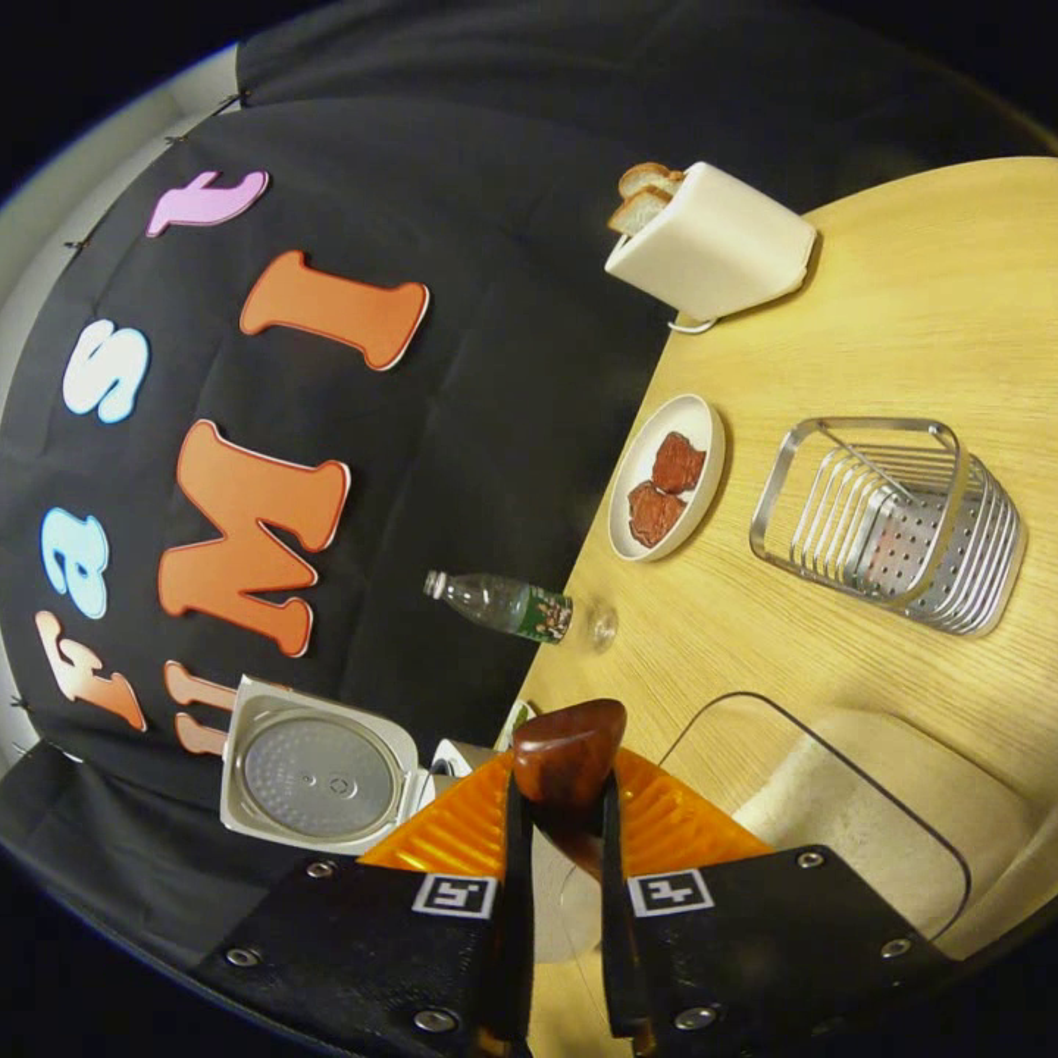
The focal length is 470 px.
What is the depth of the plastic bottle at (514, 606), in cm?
54.2
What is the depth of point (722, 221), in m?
0.296
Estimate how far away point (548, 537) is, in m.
0.768
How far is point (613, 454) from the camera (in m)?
0.753
